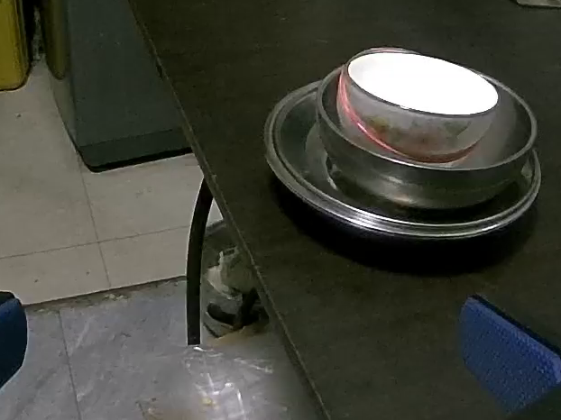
Does the width of the white bowl at (x=423, y=106) fall short of 100 millimetres? Answer yes or no.
=> yes
In which horizontal direction must the steel bowl at (x=408, y=184) be translated to be centred in the frame?
=> left
In screen terms, is the steel bowl at (x=408, y=184) up or down from the white bowl at (x=423, y=106)?
=> down
Tell me: right or left, which way does the white bowl at (x=423, y=106) have to move to be centred across the width of the photo?
=> left
